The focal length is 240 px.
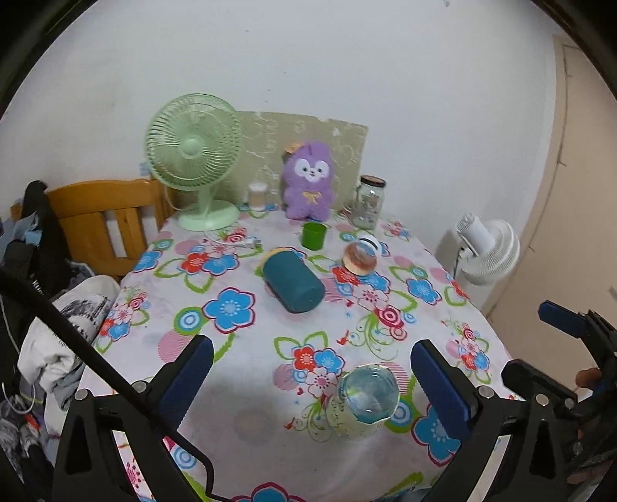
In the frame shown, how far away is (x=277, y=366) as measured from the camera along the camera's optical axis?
10.65 inches

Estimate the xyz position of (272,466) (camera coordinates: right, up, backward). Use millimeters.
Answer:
(-36, -211, -160)

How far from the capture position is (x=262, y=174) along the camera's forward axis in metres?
0.667

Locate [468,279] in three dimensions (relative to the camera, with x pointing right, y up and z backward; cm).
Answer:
(62.8, -9.9, -77.2)

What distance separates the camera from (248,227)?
0.582m

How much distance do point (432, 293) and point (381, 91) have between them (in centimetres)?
58.6

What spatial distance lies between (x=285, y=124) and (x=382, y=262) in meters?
0.455

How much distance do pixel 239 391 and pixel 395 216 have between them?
736 mm

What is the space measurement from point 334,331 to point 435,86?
805mm

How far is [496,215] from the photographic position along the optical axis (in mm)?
884

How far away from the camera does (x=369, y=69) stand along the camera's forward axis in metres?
0.530

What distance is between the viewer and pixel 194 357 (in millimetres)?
85

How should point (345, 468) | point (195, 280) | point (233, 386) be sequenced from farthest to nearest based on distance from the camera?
point (195, 280) → point (233, 386) → point (345, 468)

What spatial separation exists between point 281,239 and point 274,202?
220 millimetres

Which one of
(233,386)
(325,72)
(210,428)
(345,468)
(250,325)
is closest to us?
(345,468)

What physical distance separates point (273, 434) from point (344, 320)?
0.665 feet

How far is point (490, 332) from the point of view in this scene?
1.146 ft

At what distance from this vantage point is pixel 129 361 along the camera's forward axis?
8.88 inches

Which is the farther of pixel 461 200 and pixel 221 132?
pixel 461 200

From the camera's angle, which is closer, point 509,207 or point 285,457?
point 285,457

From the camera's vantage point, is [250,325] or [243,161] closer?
[250,325]

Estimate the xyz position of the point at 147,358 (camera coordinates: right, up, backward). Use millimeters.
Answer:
(-216, -138, -239)

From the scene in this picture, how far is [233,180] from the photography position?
0.660 meters
